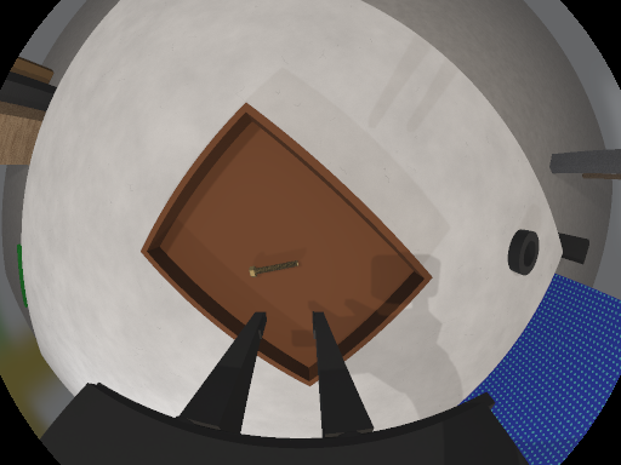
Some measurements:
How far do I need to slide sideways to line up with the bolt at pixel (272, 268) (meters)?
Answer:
0.016 meters left
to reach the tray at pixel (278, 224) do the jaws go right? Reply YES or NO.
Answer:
NO
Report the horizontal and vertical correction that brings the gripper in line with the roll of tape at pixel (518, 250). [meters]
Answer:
0.243 meters right, 0.013 meters up
